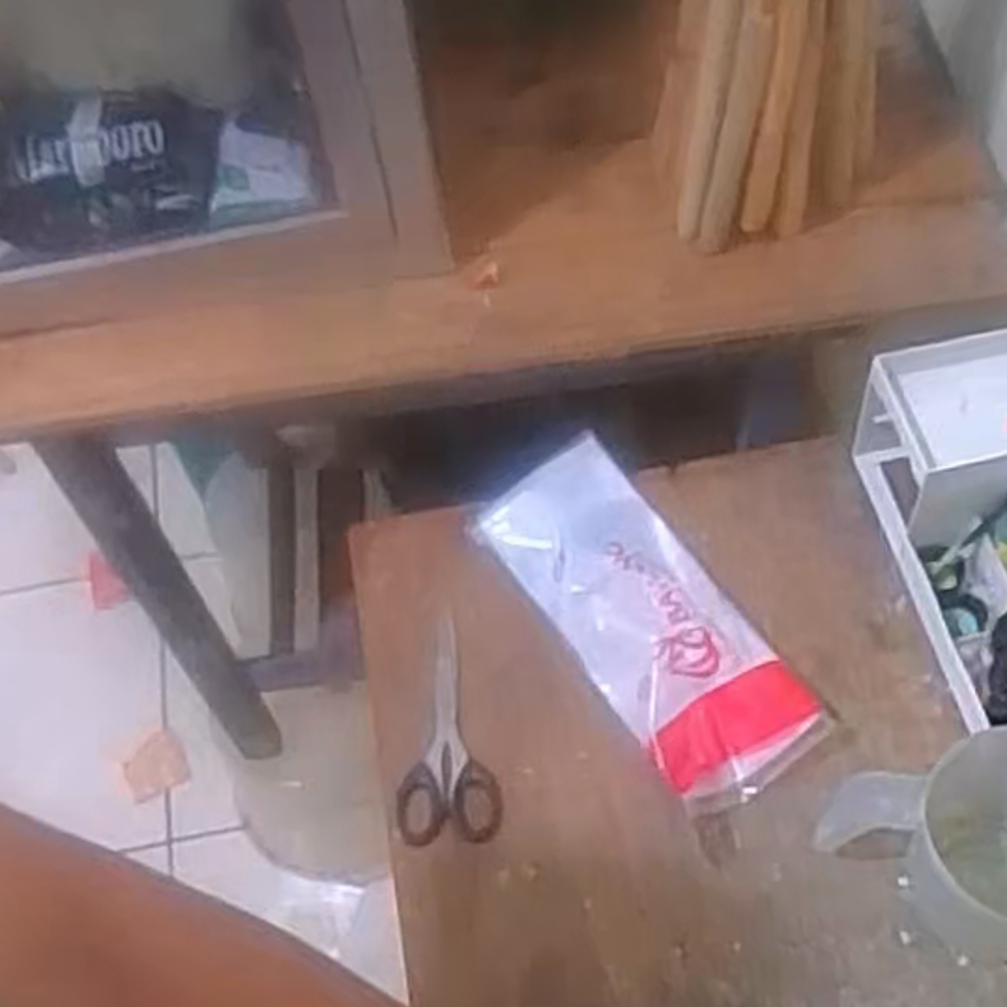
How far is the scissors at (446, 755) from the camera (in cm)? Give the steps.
Edges: (441, 621), (441, 832)
Physical size across the view ~ 12.7 cm
Size in the image = 832 - 621 = 211 px
Focal length ~ 1300 px
Distance = focal length * physical size / size in the image = 1300 * 12.7 / 211 = 78.2 cm
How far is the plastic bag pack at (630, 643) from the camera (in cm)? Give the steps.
Edges: (522, 479), (773, 777)
Physical size across the view ~ 23.8 cm
Size in the image = sqrt((773 - 522)**2 + (777 - 479)**2) = 390 px
Distance = focal length * physical size / size in the image = 1300 * 23.8 / 390 = 79.3 cm
